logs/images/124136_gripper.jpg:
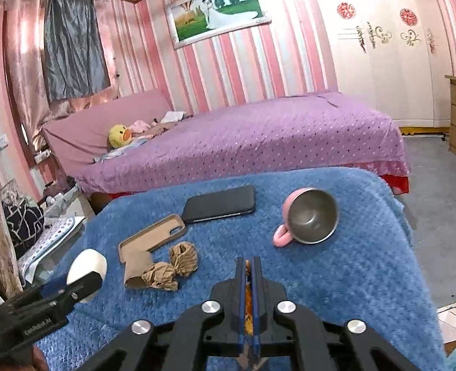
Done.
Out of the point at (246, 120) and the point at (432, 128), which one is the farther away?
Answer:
The point at (432, 128).
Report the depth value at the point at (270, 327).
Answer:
0.2 ft.
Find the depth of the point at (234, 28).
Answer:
7.8 ft.
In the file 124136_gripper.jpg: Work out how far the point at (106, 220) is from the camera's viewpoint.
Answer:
1.8 ft.
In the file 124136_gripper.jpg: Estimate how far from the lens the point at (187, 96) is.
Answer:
9.7 ft.
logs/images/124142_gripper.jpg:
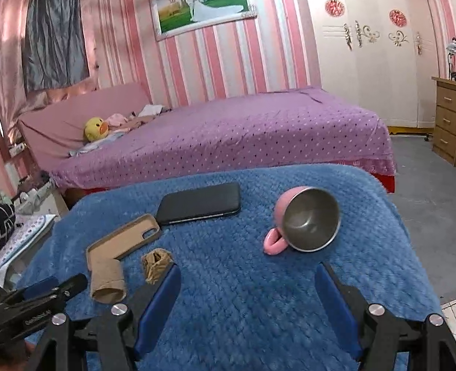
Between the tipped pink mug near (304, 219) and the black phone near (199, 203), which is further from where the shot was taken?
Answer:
The black phone.
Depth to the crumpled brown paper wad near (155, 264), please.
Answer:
0.8 ft.
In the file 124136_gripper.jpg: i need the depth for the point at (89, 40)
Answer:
5.1 ft.
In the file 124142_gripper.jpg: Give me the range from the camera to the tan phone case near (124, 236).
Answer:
1.2 ft.
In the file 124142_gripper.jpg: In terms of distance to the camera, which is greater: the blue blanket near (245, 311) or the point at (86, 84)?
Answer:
The point at (86, 84).
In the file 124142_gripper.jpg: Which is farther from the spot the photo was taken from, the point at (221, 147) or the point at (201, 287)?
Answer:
The point at (221, 147).
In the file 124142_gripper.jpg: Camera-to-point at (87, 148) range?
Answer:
5.0 ft.
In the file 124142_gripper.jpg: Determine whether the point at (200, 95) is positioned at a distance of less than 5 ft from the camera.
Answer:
Nope.
